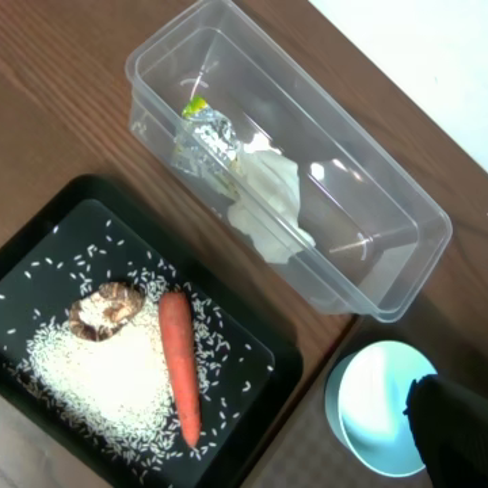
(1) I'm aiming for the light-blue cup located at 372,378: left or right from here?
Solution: right
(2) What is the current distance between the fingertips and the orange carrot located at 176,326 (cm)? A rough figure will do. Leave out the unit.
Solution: 30
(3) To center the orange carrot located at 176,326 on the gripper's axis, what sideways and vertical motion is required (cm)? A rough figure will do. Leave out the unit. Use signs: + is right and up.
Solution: (-2, -16)
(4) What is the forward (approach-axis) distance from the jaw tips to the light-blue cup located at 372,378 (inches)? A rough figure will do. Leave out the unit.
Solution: 11
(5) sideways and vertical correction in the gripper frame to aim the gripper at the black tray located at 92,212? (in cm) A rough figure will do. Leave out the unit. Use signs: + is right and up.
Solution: (-10, -8)
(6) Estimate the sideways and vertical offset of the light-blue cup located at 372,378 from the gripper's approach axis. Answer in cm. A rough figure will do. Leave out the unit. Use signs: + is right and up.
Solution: (17, -25)
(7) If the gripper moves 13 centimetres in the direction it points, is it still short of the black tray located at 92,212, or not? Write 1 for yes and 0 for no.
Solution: 1
